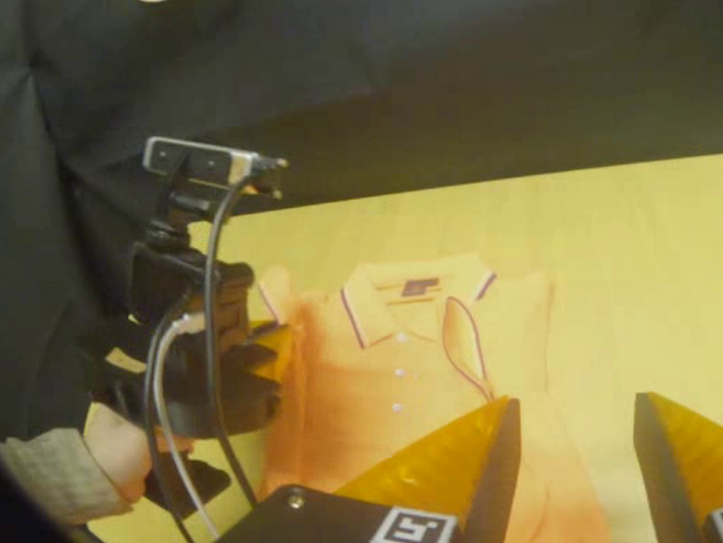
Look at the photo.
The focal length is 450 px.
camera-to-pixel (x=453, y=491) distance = 10.1 cm
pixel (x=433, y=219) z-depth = 59.9 cm
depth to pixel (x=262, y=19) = 56.4 cm
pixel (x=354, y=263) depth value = 58.7 cm
